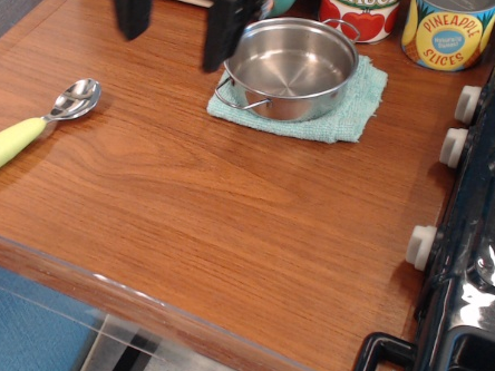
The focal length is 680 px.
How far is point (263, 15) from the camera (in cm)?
35.9
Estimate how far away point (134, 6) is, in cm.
38.8
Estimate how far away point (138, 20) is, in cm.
40.1
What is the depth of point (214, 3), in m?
0.353
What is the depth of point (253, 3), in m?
0.353
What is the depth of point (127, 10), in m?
0.385
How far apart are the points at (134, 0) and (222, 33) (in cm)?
6.0
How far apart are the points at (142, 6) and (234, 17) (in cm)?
7.0
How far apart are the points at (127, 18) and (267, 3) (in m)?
0.084
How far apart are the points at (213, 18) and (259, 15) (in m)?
0.024
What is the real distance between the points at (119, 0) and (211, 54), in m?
0.061
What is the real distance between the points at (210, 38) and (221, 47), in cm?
0.8
